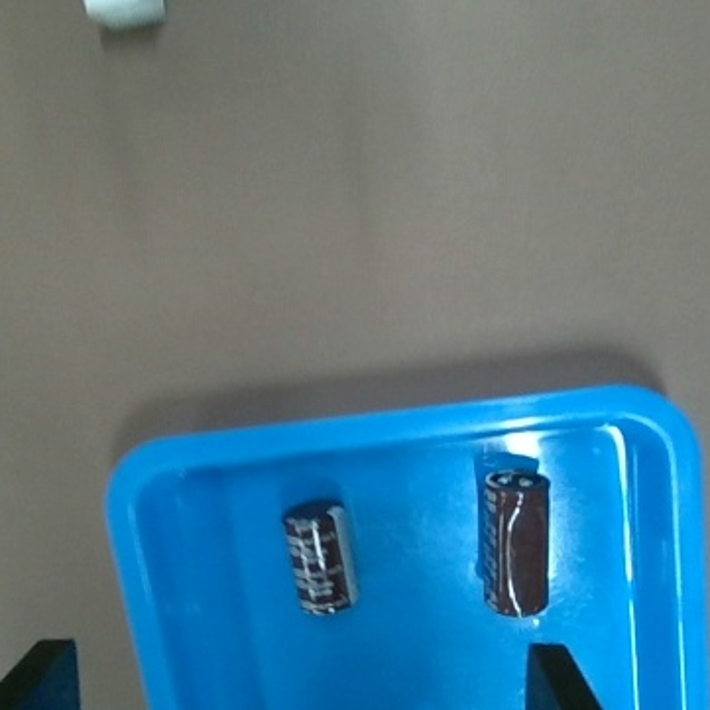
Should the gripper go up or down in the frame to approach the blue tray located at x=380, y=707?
Down

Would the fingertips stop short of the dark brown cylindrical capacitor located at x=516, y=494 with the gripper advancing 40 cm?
No

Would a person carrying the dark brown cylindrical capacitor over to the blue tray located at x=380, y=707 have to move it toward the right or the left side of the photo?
Left

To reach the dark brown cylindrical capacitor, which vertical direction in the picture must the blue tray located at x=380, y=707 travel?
Up

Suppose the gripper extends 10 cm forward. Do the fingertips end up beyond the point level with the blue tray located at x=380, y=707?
No

